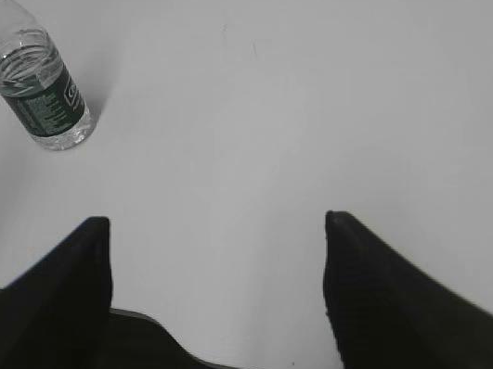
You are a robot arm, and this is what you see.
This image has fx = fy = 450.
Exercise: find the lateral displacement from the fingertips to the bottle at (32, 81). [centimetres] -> Looks like 13.6 cm to the left.
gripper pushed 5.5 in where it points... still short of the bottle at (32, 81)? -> yes
